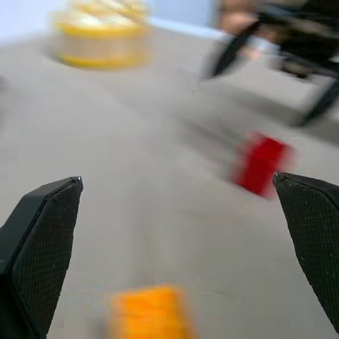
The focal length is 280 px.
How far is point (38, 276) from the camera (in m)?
0.065
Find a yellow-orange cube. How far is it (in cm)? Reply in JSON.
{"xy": [148, 314], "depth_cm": 12.8}
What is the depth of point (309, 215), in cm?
8.1
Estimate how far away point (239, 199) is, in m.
0.238
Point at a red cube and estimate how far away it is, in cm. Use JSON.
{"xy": [261, 163], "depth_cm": 22.4}
